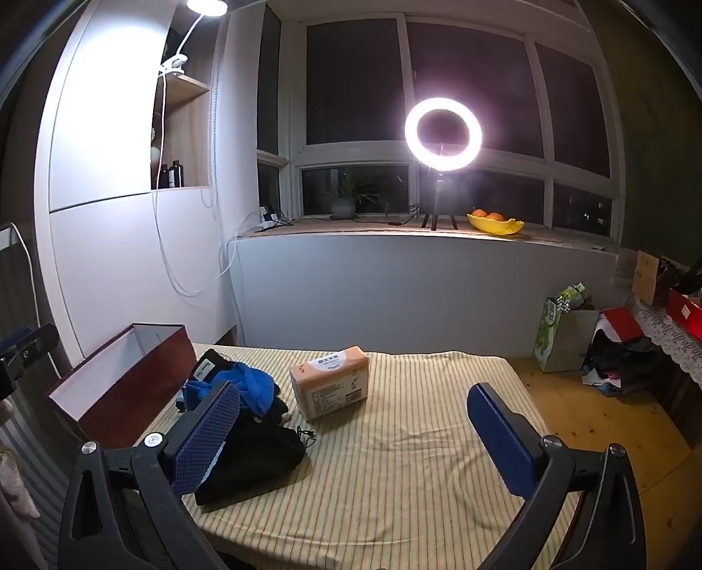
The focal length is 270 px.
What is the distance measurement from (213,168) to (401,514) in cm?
101.8

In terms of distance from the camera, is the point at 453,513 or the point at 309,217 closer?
the point at 453,513

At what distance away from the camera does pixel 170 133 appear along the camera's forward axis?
2.278 ft

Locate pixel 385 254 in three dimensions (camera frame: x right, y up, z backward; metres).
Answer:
(0.100, 0.150, -0.815)

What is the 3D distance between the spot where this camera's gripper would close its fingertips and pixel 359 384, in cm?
27.3

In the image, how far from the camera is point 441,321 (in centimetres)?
86.6

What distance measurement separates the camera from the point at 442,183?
32.18 inches

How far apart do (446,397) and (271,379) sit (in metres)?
0.283

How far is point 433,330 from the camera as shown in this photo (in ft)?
2.890

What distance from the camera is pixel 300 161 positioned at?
1.401 meters

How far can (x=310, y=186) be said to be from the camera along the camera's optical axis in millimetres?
1477

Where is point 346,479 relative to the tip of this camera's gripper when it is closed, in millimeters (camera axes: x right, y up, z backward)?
(-8, -174, -149)

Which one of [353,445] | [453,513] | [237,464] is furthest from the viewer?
[353,445]

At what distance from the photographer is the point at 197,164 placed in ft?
2.437

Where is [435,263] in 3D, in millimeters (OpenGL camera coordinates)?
(256, 124, -801)

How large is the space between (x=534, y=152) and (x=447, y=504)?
70.96 inches

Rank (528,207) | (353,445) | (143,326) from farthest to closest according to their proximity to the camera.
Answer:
(528,207) > (143,326) > (353,445)

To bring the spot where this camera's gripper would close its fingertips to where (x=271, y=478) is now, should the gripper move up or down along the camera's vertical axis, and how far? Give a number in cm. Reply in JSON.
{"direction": "down", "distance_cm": 16.9}

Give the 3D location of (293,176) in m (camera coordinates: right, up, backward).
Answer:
(-0.340, 0.742, -1.438)

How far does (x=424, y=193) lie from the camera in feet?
4.559

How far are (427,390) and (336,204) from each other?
3.877ft

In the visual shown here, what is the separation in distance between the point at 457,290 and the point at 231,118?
1029mm

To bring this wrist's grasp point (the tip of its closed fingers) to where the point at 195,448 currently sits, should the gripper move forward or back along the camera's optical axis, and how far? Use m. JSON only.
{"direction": "back", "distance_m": 0.063}

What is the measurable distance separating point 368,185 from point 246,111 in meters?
0.783

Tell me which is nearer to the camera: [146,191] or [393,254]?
[146,191]

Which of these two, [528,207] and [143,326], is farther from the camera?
[528,207]

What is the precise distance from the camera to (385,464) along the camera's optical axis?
29.7 cm
